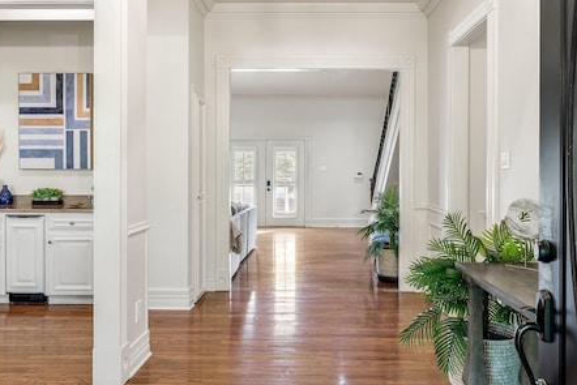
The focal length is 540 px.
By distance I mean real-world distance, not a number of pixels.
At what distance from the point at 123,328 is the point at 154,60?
8.60ft

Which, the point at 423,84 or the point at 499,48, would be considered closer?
the point at 499,48

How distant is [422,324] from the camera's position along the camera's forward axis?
2.76 m

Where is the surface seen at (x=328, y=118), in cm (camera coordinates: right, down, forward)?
(91, -169, 1220)

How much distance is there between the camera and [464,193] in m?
4.61

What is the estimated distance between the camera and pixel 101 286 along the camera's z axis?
312cm

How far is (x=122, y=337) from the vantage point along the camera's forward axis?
10.3 feet

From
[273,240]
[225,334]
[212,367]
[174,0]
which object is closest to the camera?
[212,367]

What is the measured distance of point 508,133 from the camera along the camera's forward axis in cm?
328

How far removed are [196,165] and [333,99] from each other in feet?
24.4

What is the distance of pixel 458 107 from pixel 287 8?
6.95 feet

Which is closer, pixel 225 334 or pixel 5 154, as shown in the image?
pixel 225 334

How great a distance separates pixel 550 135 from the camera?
1.05 m

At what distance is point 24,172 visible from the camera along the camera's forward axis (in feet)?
17.7

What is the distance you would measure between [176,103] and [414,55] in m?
2.52

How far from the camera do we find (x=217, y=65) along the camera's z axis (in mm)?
5633

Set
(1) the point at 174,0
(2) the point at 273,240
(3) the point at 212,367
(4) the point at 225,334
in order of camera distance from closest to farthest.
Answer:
1. (3) the point at 212,367
2. (4) the point at 225,334
3. (1) the point at 174,0
4. (2) the point at 273,240

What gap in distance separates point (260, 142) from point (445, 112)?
7740mm

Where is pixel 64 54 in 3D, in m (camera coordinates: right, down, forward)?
(-2.19, -1.35, 5.33)

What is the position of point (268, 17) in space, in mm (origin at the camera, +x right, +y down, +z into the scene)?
(-208, -1821, 5605)

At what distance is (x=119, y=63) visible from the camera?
3.13 meters

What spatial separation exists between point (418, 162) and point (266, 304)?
7.18 ft

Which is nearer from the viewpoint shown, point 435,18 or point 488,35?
point 488,35
